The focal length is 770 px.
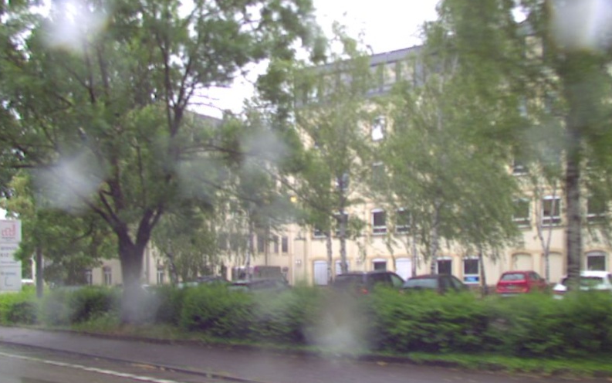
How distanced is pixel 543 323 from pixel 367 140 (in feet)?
60.4

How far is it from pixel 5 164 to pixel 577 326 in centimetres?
1445

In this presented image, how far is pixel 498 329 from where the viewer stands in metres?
14.2

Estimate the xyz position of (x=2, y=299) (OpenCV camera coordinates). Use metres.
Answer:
(-12.22, 4.19, 30.22)

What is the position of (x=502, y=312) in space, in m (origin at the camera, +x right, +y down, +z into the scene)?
(3.58, 2.16, 14.08)

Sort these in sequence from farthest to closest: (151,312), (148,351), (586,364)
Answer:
(151,312) > (148,351) > (586,364)

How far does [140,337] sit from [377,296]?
7.84m

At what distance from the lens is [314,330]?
16593mm

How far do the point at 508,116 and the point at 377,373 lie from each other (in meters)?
5.98

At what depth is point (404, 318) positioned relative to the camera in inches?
603

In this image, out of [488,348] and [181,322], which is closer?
[488,348]

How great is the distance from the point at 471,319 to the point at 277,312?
5034 mm

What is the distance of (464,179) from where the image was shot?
28048mm

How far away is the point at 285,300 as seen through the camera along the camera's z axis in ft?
56.8

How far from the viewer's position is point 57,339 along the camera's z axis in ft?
76.1

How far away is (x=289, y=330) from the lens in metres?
17.1

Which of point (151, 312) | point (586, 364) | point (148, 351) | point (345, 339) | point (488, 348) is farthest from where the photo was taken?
point (151, 312)

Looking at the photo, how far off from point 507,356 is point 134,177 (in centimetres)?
1536

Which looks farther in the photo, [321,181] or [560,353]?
[321,181]

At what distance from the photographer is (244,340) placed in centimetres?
1838

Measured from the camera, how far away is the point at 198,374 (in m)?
14.9

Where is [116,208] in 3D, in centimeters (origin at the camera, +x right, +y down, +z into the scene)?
(-563, 49, 2264)

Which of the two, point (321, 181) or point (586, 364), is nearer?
point (586, 364)
